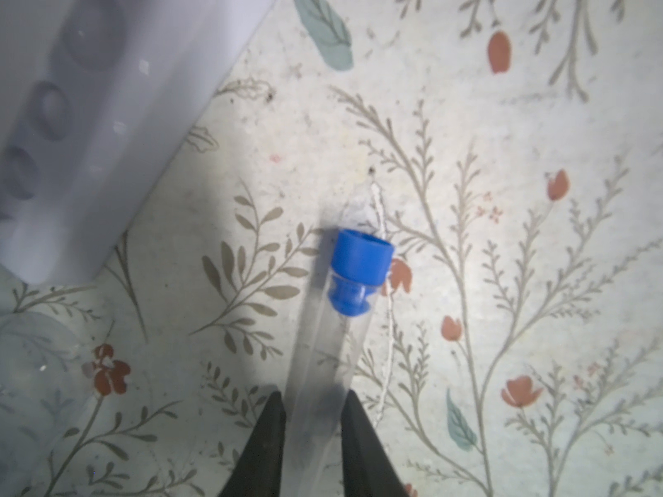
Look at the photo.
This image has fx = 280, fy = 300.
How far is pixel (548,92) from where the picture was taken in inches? 3.0in
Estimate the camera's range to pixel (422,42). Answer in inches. 2.9in
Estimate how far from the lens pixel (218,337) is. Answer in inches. 3.6in
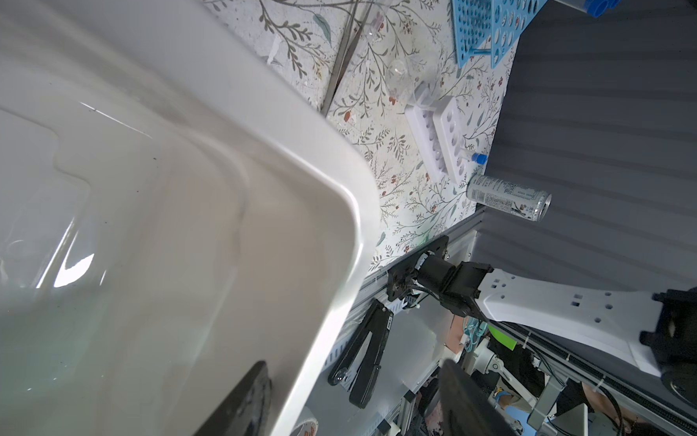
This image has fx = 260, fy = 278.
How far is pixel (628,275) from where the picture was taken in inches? 21.0in
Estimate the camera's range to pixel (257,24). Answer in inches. 8.0in
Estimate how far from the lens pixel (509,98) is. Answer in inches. 24.5in
